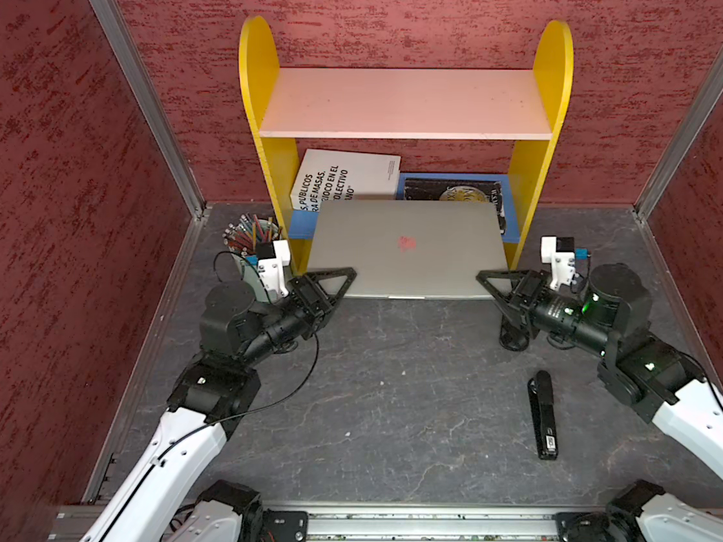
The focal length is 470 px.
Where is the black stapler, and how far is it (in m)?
(547, 443), 0.821 m
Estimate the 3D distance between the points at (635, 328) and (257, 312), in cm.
43.4
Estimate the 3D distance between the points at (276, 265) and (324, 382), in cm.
35.7
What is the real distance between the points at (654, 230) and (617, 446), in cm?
63.5
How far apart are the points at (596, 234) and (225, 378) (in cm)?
96.2
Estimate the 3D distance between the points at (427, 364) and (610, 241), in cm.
57.6
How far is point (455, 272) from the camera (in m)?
0.694
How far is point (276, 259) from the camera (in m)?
0.664
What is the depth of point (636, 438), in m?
0.865
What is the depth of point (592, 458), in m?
0.842
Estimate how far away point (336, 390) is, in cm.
91.2
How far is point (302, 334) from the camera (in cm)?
63.8
